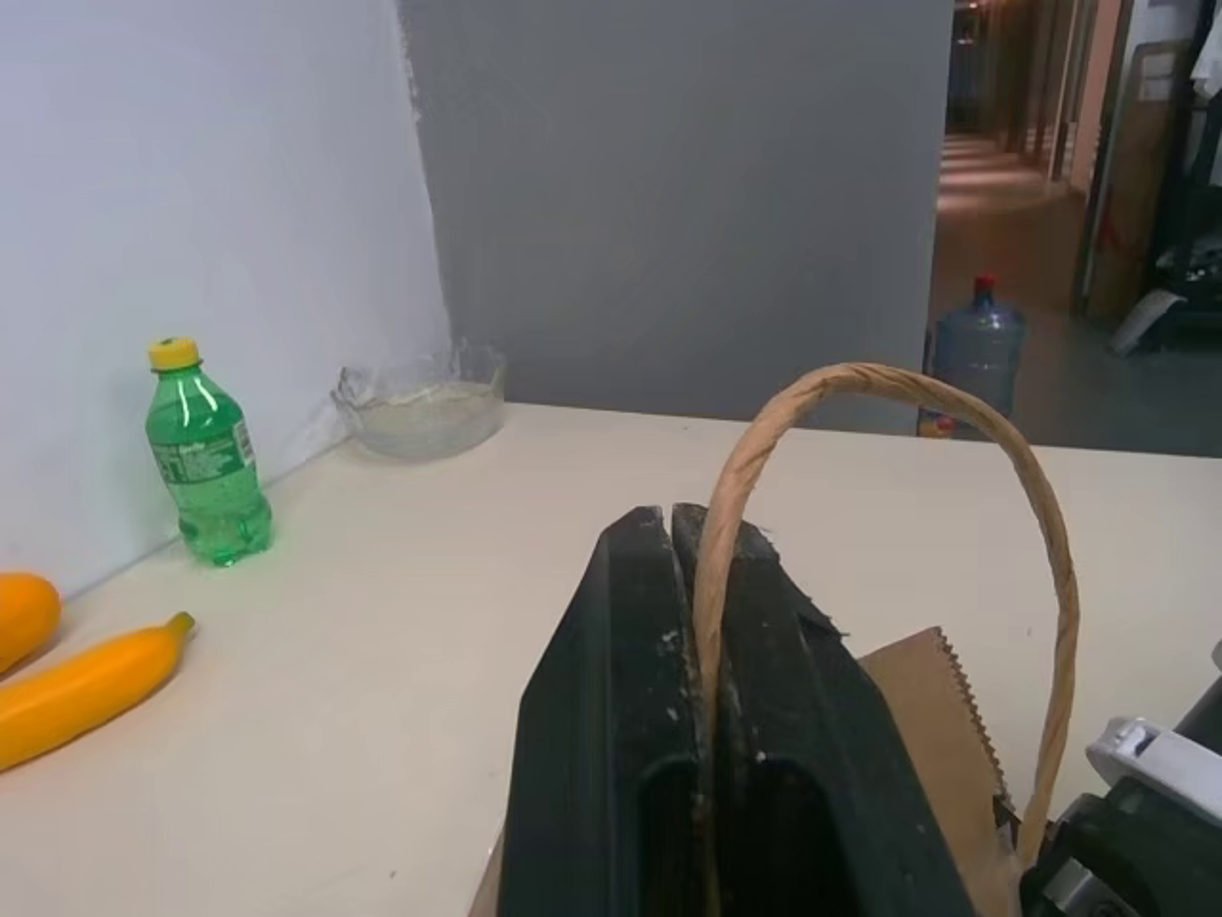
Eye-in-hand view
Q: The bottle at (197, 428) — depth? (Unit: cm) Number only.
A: 49.8
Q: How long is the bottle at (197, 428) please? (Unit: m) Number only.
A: 0.163
